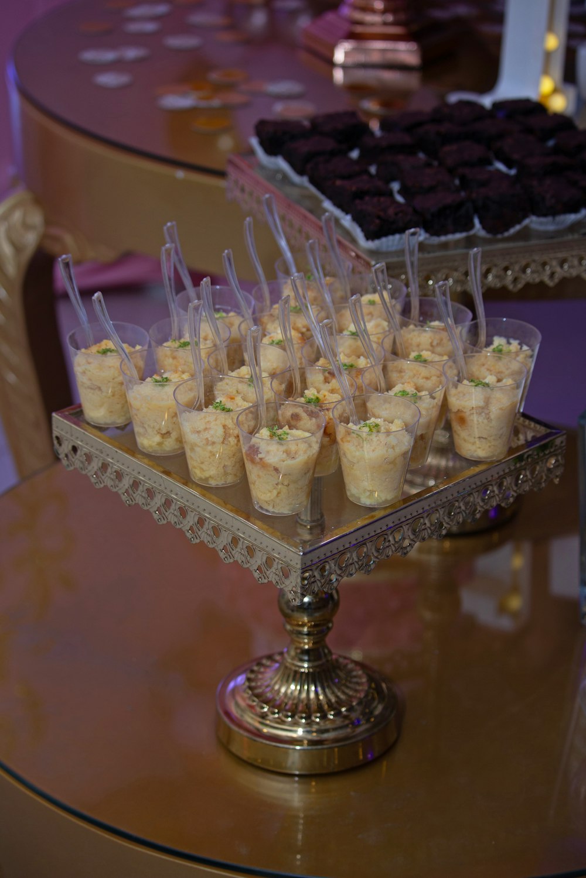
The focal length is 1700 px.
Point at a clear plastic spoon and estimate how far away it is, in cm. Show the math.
Pixel: (196, 349)
Endpoints: (193, 301), (200, 407)
Apparent size = √((200 − 193)² + (407 − 301)²) = 106 px
Physical size ≈ 6.3 cm
Depth = focal length × physical size / apparent size = 1700 × 6.3 / 106 = 101.0 cm
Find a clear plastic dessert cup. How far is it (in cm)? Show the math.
Pixel: (375, 447)
Endpoints: (370, 506), (381, 393)
Apparent size = √((381 − 370)² + (506 − 393)²) = 114 px
Physical size ≈ 6.4 cm
Depth = focal length × physical size / apparent size = 1700 × 6.4 / 114 = 95.4 cm
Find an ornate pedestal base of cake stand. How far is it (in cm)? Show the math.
Pixel: (307, 702)
Endpoints: (216, 698), (397, 703)
Apparent size = √((397 − 216)² + (703 − 698)²) = 181 px
Physical size ≈ 11.5 cm
Depth = focal length × physical size / apparent size = 1700 × 11.5 / 181 = 108.0 cm
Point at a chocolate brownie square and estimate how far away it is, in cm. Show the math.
Pixel: (384, 217)
Endpoints: (352, 214), (420, 219)
Apparent size = √((420 − 352)² + (219 − 214)²) = 68 px
Physical size ≈ 4.9 cm
Depth = focal length × physical size / apparent size = 1700 × 4.9 / 68 = 122.5 cm
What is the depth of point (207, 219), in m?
1.515
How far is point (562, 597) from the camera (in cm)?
128.2
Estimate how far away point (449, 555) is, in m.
1.354
